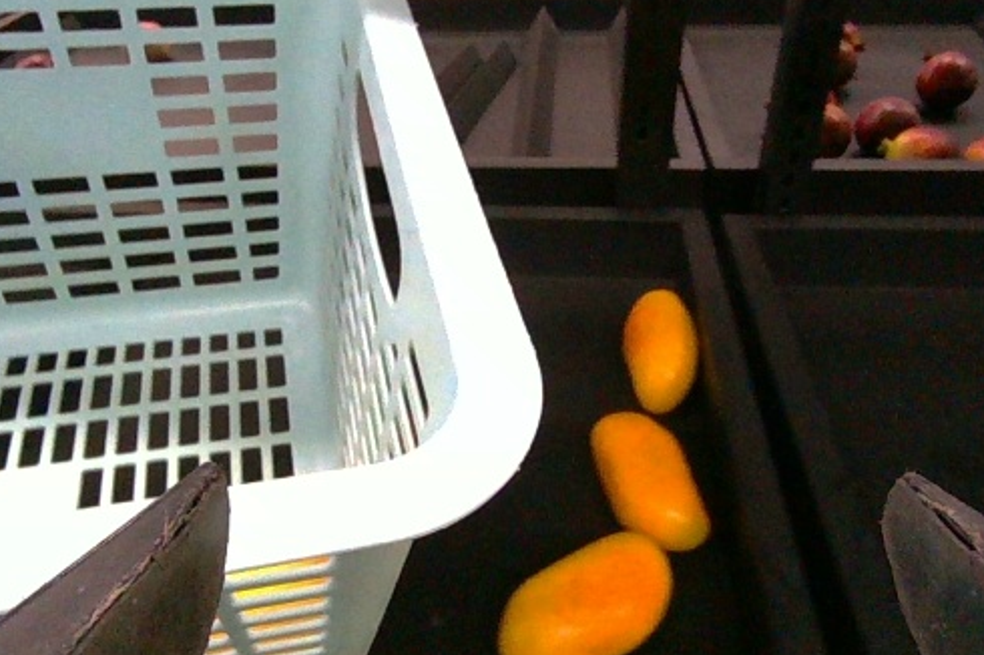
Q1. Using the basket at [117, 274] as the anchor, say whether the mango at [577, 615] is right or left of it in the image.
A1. right

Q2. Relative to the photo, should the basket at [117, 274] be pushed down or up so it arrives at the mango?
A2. down

